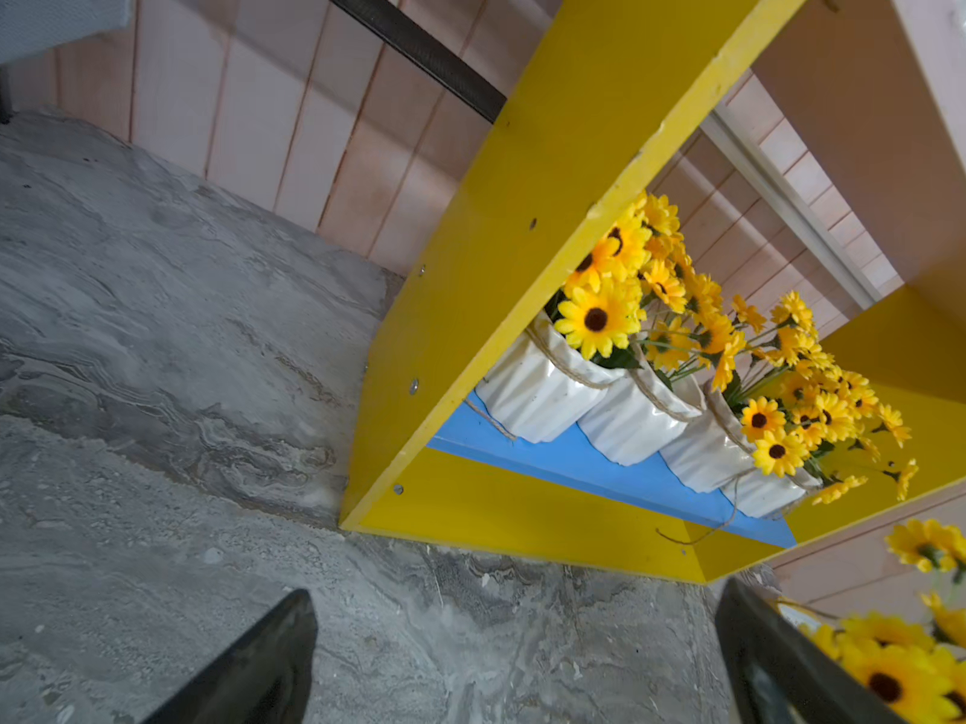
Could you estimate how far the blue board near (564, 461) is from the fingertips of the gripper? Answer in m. approx 0.220 m
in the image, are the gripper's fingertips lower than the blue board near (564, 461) yes
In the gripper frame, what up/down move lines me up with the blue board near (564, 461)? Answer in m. down 0.111 m
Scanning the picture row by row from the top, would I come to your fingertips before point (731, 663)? yes
